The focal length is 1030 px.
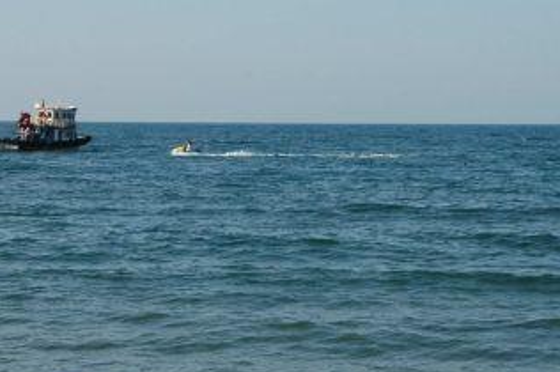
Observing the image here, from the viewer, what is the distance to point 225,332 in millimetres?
18579

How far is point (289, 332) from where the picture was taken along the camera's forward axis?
61.2ft

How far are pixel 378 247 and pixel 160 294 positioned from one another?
427 inches

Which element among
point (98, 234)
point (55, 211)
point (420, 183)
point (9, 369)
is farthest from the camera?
point (420, 183)

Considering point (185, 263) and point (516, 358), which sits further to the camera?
point (185, 263)

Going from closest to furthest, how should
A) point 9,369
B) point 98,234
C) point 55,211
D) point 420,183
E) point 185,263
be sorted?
1. point 9,369
2. point 185,263
3. point 98,234
4. point 55,211
5. point 420,183

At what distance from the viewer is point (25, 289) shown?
76.8 feet

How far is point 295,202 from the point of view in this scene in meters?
49.4

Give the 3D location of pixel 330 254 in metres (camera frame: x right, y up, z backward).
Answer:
(1.49, -2.01, -30.16)

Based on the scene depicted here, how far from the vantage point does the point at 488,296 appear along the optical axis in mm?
22835

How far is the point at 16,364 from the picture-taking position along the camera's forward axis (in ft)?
52.6

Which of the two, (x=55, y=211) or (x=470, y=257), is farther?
(x=55, y=211)

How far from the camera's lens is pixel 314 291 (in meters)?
23.4

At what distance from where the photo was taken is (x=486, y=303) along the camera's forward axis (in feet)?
71.9

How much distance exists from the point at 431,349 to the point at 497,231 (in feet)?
66.0

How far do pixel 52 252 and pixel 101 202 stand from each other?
18.9 metres

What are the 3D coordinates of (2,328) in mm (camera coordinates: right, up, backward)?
(-5041, -2601, -18831)

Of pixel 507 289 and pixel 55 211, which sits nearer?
pixel 507 289

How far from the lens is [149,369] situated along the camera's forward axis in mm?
15705

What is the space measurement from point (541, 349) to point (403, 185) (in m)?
46.2

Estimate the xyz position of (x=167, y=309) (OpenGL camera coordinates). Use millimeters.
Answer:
(-2295, -2520, -21039)

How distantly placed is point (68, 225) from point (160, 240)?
609cm

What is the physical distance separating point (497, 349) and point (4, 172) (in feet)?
199
